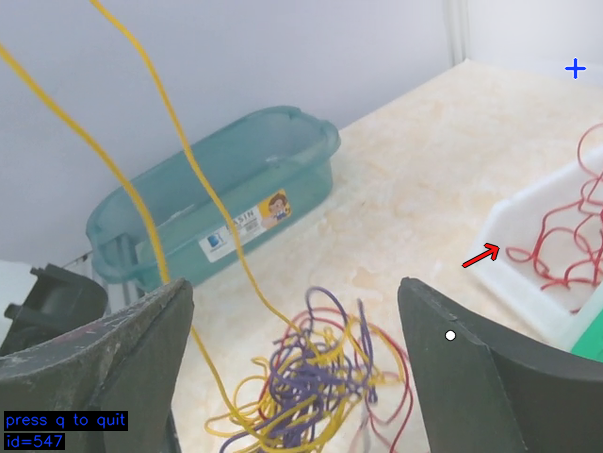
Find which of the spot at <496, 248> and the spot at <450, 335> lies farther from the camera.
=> The spot at <496, 248>
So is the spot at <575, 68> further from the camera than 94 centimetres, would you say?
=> No
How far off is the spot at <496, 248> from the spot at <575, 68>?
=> Around 44.3 centimetres
